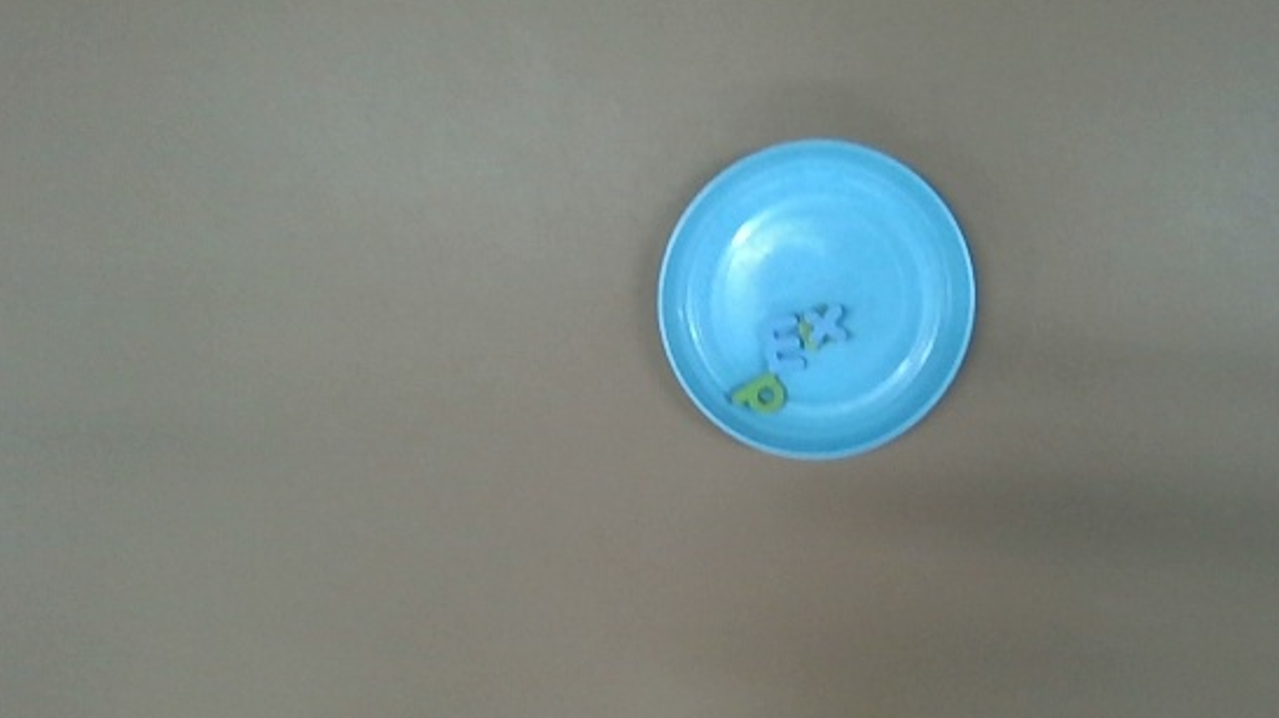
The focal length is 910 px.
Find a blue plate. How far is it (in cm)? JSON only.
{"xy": [814, 307], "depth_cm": 59.5}
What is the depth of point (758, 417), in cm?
60.7
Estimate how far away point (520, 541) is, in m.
0.651
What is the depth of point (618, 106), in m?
0.582
